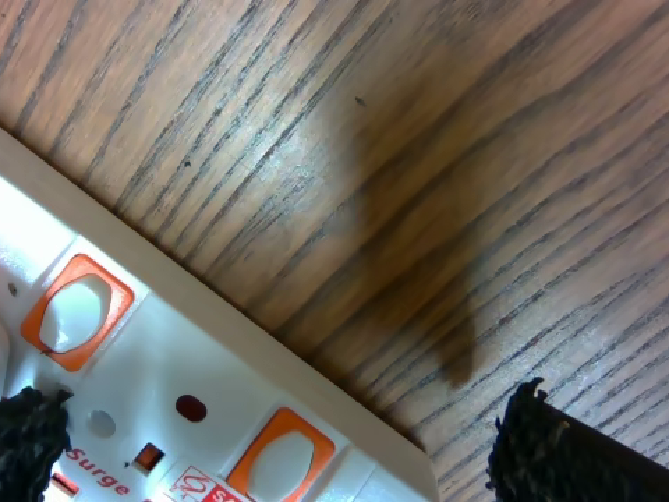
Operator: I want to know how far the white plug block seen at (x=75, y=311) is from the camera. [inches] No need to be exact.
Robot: About 4 inches from the camera.
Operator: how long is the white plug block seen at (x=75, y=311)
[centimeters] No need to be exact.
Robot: Looks like 2 centimeters.
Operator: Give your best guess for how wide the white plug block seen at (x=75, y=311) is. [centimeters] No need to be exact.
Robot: Roughly 1 centimeter.
